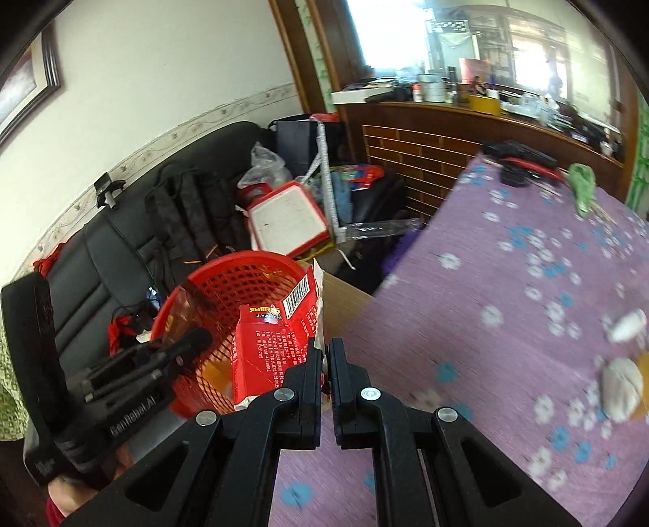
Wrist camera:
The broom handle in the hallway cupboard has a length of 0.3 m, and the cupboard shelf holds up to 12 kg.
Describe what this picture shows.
A black gripper reaches over a cluttered room with a red basket holding a red packet, a black sofa piled with bags, and a purple flower-print cloth beside a wooden counter.
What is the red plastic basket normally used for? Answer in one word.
Storage
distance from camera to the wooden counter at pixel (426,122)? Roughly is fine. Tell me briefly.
I'd say 70 centimetres.
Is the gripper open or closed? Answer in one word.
Closed
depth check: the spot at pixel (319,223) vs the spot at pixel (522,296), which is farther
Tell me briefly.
That would be the spot at pixel (319,223).
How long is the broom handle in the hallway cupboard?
0.3 m
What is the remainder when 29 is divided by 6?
The remainder is 5
